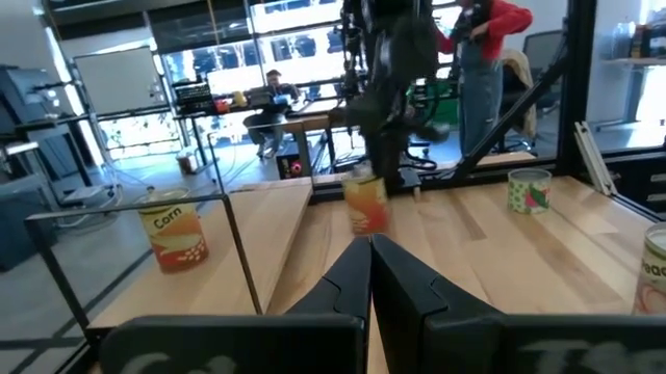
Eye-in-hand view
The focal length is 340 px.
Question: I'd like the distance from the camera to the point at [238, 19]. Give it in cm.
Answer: 368.1

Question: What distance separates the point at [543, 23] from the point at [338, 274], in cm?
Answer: 454.1

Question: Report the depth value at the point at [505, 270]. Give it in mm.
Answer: 426

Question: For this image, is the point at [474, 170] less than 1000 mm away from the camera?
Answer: yes

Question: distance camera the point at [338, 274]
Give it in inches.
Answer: 3.0

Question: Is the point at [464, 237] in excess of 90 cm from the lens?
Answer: no

